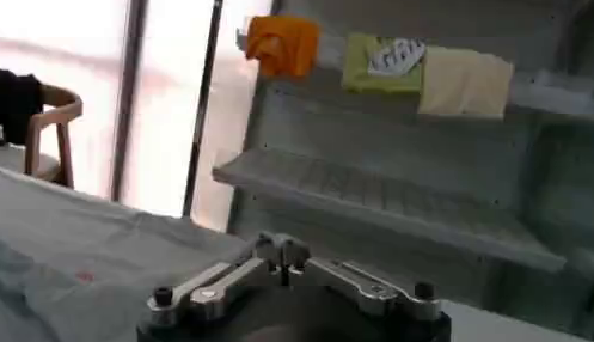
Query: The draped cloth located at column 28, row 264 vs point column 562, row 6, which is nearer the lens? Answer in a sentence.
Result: The draped cloth located at column 28, row 264 is closer.
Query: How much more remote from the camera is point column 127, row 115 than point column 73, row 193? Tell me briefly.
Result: Approximately 1227 mm.
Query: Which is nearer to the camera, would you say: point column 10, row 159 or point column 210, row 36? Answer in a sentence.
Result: Point column 210, row 36 is in front.
